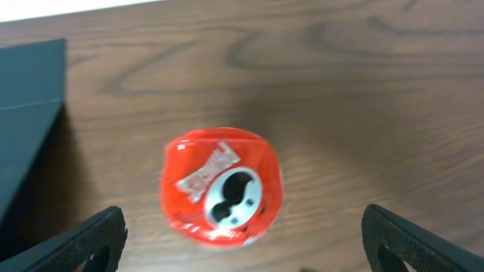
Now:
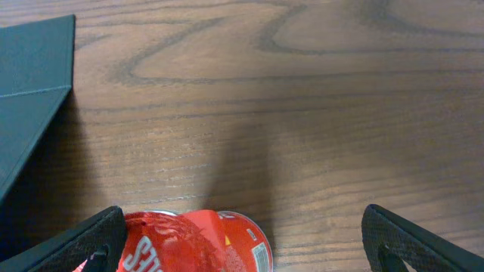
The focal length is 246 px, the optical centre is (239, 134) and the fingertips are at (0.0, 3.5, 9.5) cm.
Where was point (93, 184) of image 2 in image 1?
[87, 182]
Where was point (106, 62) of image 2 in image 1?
[94, 78]
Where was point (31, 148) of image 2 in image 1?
[34, 152]
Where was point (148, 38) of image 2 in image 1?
[131, 58]
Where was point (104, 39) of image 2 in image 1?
[92, 59]
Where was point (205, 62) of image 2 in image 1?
[181, 77]
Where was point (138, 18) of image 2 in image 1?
[122, 41]
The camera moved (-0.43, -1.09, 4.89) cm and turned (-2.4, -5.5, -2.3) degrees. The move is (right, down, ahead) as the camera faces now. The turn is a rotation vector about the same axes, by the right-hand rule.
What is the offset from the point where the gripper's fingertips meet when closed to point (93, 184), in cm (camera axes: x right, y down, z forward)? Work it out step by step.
Match in image 1: (87, 182)
Lens distortion: small
With the camera's turn undone = (87, 182) rotated by (2.4, 5.5, 2.3) degrees = (117, 164)
Disparity in x = 117 - 93 = 24 px
Pixels from centre = 117 - 239 = -122 px
Depth = (focal length * move right - pixels from centre * move ahead) / disparity = (246 * (-0.43) - (-122) * 4.89) / 24 = (-105.78 - (-596.58)) / 24 = 490.8 / 24 = 20.4 cm
Right of the camera = (x - centre x) * depth / focal length = (93 - 239) * 20.4 / 246 = -12.1 cm
Down from the camera = (y - centre y) * depth / focal length = (184 - 134) * 20.4 / 246 = 4.1 cm
Offset = (right, down, depth) - fingertips = (-12.1, 4.1, 20.4) - (0.0, 3.5, 9.5) = (-12.1, 0.6, 10.9) cm
Between the fingers? no
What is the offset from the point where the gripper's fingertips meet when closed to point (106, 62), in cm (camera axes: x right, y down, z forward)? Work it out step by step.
Match in image 1: (94, 78)
Lens distortion: small
With the camera's turn undone = (94, 78) rotated by (2.4, 5.5, 2.3) degrees = (125, 65)
Disparity in x = 125 - 106 = 19 px
Pixels from centre = 125 - 239 = -114 px
Depth = (focal length * move right - pixels from centre * move ahead) / disparity = (246 * (-0.43) - (-114) * 4.89) / 19 = (-105.78 - (-557.46)) / 19 = 451.68 / 19 = 23.8 cm
Right of the camera ~ -13.1 cm
Down from the camera ~ -7.1 cm
Offset = (right, down, depth) - fingertips = (-13.1, -7.1, 23.8) - (0.0, 3.5, 9.5) = (-13.1, -10.6, 14.3) cm
Between the fingers? no
